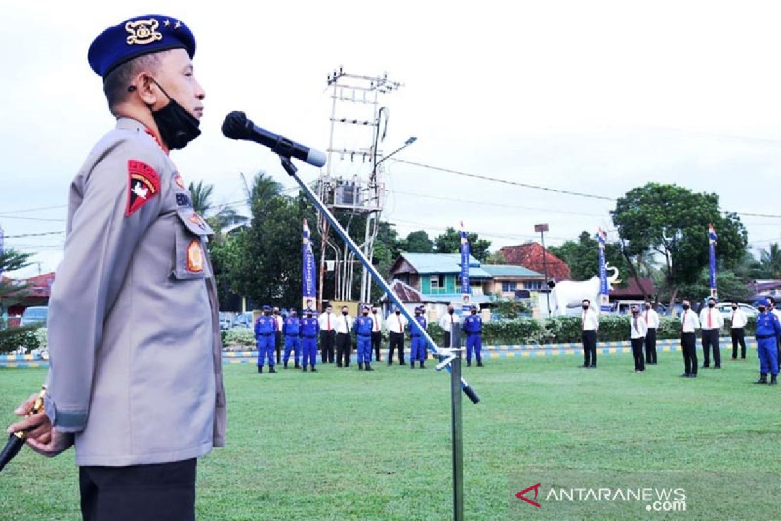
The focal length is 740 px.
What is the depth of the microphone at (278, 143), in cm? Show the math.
Edges: (223, 121), (326, 157)
Actual size parallel to the image plane ≈ 38.3 cm
Size in pixels = √((326 − 223)² + (157 − 121)²) = 109 px
Depth = focal length × actual size ÷ size in pixels = 740 × 38.3 ÷ 109 = 260.0 cm
